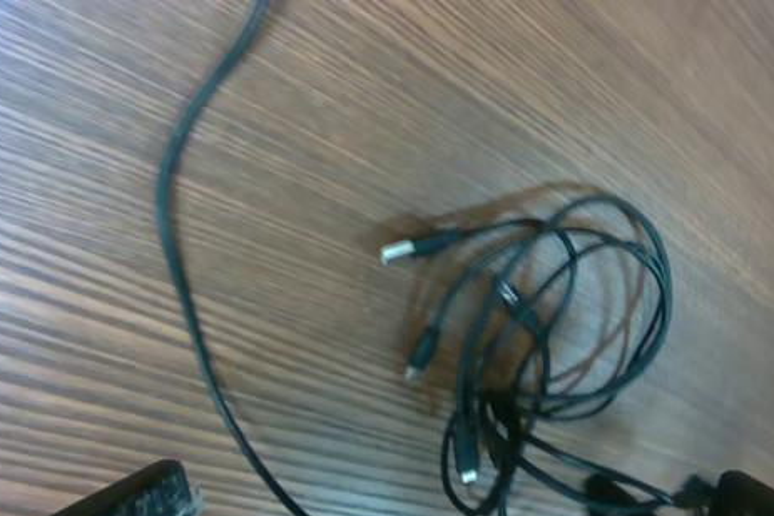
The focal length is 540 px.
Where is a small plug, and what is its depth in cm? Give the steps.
Position in the image: (425, 348)
Endpoints: (409, 379), (435, 326)
Apparent size = √((435 - 409)² + (379 - 326)²) = 59 px
True size ≈ 2.8 cm
Distance from the camera = focal length · true size / apparent size = 540 · 2.8 / 59 = 25.6 cm
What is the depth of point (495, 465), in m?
0.301
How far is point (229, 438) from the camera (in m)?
0.230
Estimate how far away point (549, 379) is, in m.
0.298
